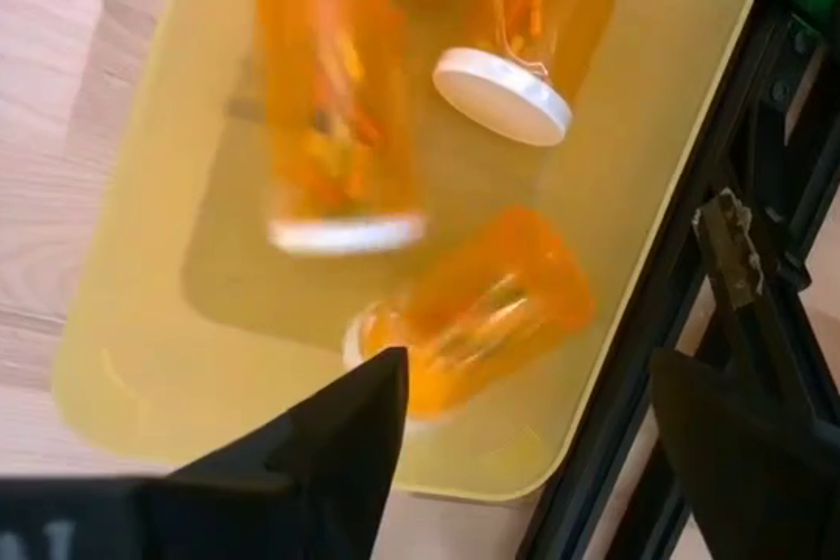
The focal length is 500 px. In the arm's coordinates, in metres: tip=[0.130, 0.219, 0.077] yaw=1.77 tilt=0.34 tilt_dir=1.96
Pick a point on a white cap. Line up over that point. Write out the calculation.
White cap: pixel (526, 111)
Where the gripper would land: (438, 265)
Gap right in the image ≈ 0.019 m
Gap up in the image ≈ 0.054 m
Image right, in the arm's axes = (cos(yaw), sin(yaw)) = (cos(1.77), sin(1.77)) = (-0.198, 0.980)
Image up, in the arm's axes = (-sin(yaw), cos(yaw)) = (-0.980, -0.198)
Move = gap right × image right + gap up × image up = 0.019 × (-0.198, 0.980) + 0.054 × (-0.980, -0.198) = (-0.057, 0.008) m
Target = tip + move = (0.130, 0.219) + (-0.057, 0.008) = (0.073, 0.227) m
Distance to move = √((-0.057)² + 0.008²) = 0.058 m
Lined up before the move (within 0.02 m)? 0.058 ≥ 0.02, so no
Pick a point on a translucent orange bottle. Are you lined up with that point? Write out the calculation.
Translucent orange bottle: pixel (319, 181)
Where the gripper would land: (438, 265)
Gap right in the image ≈ -0.039 m
Gap up in the image ≈ 0.033 m
Image right, in the arm's axes = (cos(yaw), sin(yaw)) = (cos(1.77), sin(1.77)) = (-0.198, 0.980)
Image up, in the arm's axes = (-sin(yaw), cos(yaw)) = (-0.980, -0.198)
Move = gap right × image right + gap up × image up = -0.039 × (-0.198, 0.980) + 0.033 × (-0.980, -0.198) = (-0.025, -0.045) m
Target = tip + move = (0.130, 0.219) + (-0.025, -0.045) = (0.105, 0.174) m
Distance to move = √((-0.025)² + (-0.045)²) = 0.051 m
Lined up (within 0.02 m)? 0.051 ≥ 0.02, so no
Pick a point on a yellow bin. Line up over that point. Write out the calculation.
Yellow bin: pixel (201, 344)
Where the gripper would land: (438, 265)
Gap right in the image ≈ -0.083 m
Gap up in the image ≈ -0.020 m
Image right, in the arm's axes = (cos(yaw), sin(yaw)) = (cos(1.77), sin(1.77)) = (-0.198, 0.980)
Image up, in the arm's axes = (-sin(yaw), cos(yaw)) = (-0.980, -0.198)
Move = gap right × image right + gap up × image up = -0.083 × (-0.198, 0.980) + (-0.020) × (-0.980, -0.198) = (0.036, -0.077) m
Target = tip + move = (0.130, 0.219) + (0.036, -0.077) = (0.166, 0.142) m
Distance to move = √(0.036² + (-0.077)²) = 0.085 m
Lined up before the move (within 0.02 m)? 0.085 ≥ 0.02, so no
